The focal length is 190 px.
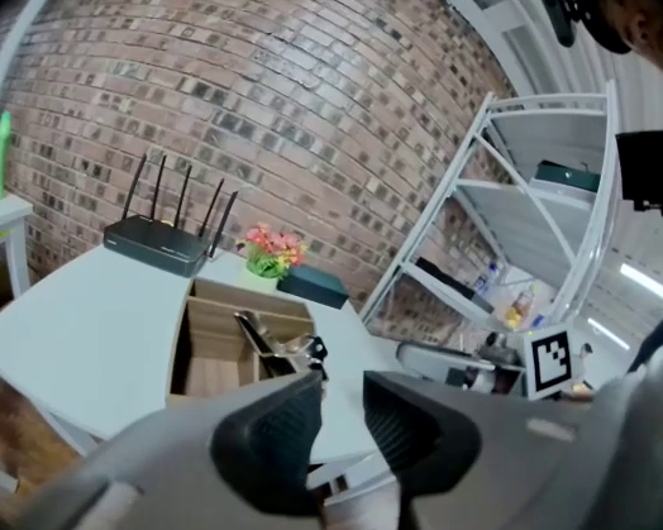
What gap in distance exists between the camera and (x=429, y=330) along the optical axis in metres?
1.114

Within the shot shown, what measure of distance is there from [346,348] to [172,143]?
79.3 centimetres

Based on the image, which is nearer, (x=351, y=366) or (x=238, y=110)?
(x=351, y=366)

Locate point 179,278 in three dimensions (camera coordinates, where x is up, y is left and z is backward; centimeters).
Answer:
(-2.6, 33.9, -35.8)

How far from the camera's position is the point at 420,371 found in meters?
0.165

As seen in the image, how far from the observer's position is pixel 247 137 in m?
0.502

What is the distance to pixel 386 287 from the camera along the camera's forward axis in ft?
2.571

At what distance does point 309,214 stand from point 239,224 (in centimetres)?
23.7

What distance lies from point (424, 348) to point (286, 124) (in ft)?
2.202

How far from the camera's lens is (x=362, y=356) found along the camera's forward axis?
46.7 centimetres

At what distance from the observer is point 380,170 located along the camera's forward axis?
0.655 m

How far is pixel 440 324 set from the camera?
44.39 inches

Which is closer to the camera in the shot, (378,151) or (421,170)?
(378,151)

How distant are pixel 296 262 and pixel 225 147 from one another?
1.443 ft

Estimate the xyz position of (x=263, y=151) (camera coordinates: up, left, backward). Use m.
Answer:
(0.356, 0.208, -0.532)

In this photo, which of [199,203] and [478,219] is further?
[478,219]

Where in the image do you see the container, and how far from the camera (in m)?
(209,301), 0.209 m

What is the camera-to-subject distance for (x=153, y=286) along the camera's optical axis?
294 millimetres
